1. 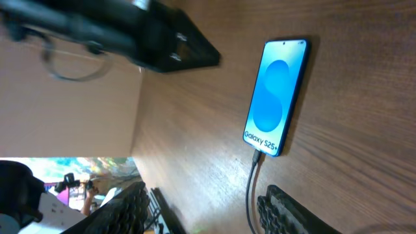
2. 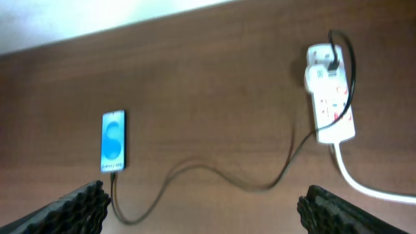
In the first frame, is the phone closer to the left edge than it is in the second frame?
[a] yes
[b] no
b
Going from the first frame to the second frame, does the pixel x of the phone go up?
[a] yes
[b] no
b
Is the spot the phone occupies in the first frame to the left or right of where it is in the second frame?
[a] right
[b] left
a
